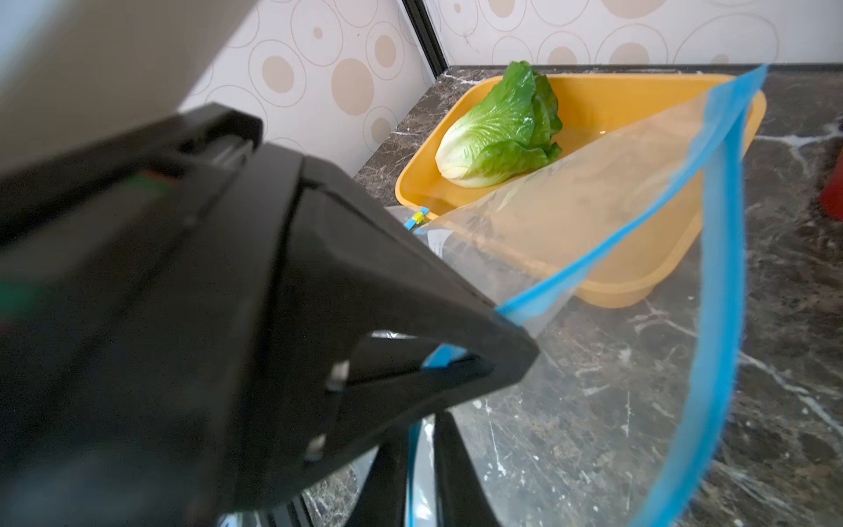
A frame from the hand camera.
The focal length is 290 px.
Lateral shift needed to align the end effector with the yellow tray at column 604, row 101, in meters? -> Right 0.229 m.
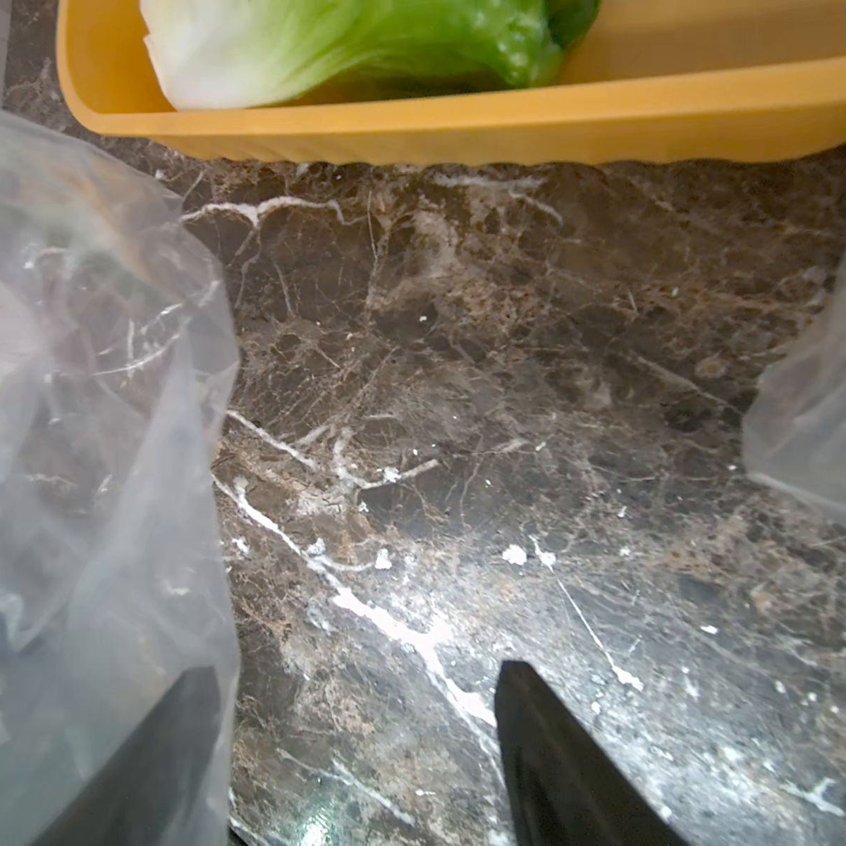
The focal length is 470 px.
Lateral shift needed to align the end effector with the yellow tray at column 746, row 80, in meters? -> Right 0.085 m.
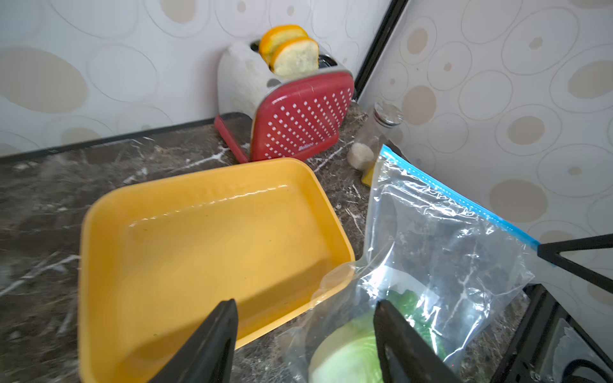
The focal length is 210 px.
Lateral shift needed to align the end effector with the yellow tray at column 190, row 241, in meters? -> Left 0.194 m.
